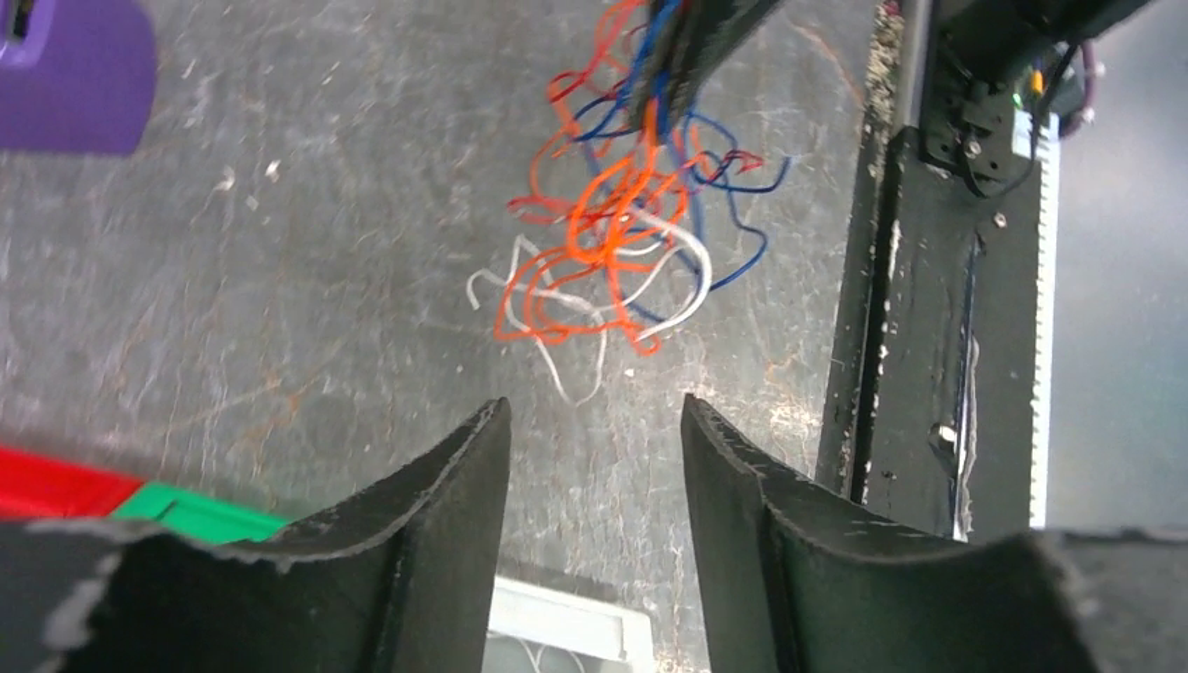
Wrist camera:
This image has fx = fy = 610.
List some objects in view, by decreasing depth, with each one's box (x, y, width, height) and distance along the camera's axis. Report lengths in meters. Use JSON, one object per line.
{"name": "purple box", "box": [0, 0, 157, 154], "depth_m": 0.288}
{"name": "green tray", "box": [109, 482, 181, 62], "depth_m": 0.262}
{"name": "red tray", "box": [0, 446, 143, 73], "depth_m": 0.249}

